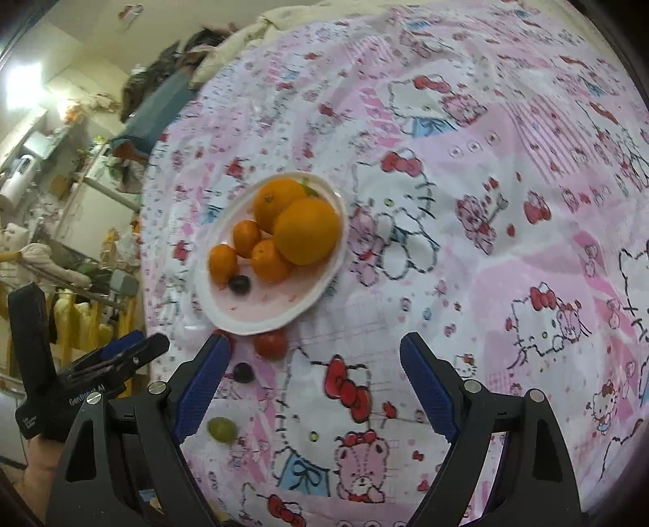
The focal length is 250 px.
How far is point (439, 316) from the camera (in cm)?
16.4
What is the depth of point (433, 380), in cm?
7.6
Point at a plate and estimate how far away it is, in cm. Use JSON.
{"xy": [260, 316], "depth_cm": 24.6}
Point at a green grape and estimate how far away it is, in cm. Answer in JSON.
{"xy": [222, 429], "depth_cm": 20.2}
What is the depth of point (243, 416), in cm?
22.0
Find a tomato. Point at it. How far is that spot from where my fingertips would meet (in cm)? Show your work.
Where the fingertips would meet: at (316, 338), depth ≈ 12.9 cm
Tomato: at (271, 343), depth ≈ 21.6 cm
Forward = object depth − fingertip depth = 21.6 − 12.9 = 8.7 cm
Right of the fingertips ≈ -4.0 cm
Down from the fingertips ≈ 3.0 cm
Straight-line distance = √(forward² + right² + down²) = √(8.7² + (-4.0)² + 3.0²) = 10.0 cm
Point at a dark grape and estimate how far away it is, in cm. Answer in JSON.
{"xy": [243, 372], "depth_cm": 23.2}
